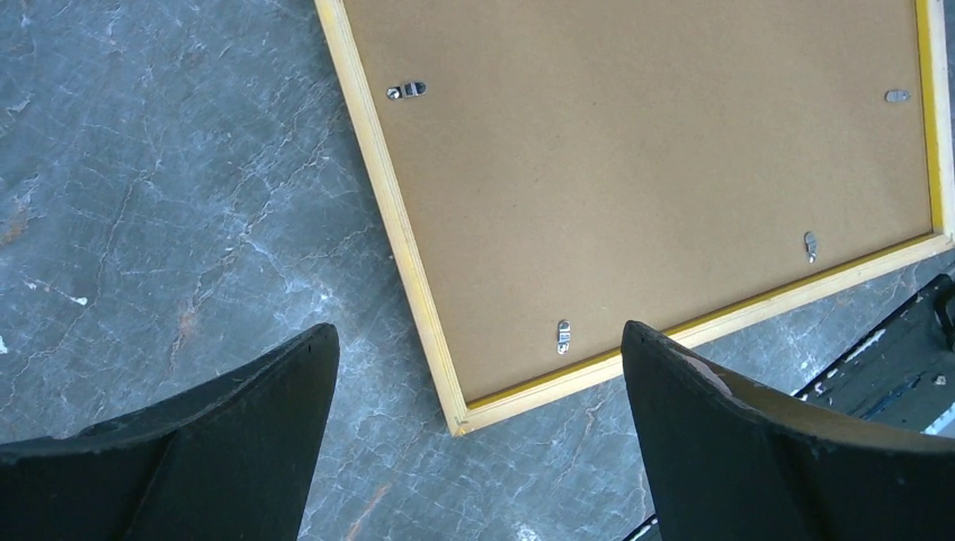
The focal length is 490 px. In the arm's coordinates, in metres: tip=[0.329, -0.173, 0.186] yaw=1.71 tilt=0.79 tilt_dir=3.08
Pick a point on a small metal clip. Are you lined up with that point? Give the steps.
Small metal clip: pixel (412, 89)
Where the gripper would land if lowered vertically: (429, 273)
Error right in the picture: about -0.009 m
Error up in the picture: about 0.112 m
Picture right, in the arm's axes = (cos(yaw), sin(yaw)) = (cos(1.71), sin(1.71)) = (-0.139, 0.990)
Picture up, in the arm's axes = (-sin(yaw), cos(yaw)) = (-0.990, -0.139)
Move = error right * picture right + error up * picture up = -0.009 * (-0.139, 0.990) + 0.112 * (-0.990, -0.139) = (-0.110, -0.024) m
Goal = tip + move = (0.329, -0.173) + (-0.110, -0.024) = (0.219, -0.197) m
Distance to move = sqrt((-0.110)^2 + (-0.024)^2) = 0.113 m
Lined up (within 0.02 m)? 0.113 >= 0.02, so no
